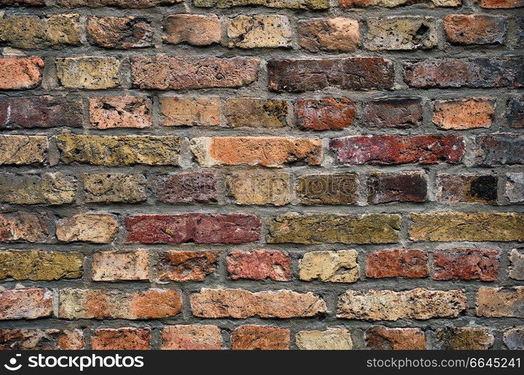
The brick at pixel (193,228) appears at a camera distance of 114 centimetres.
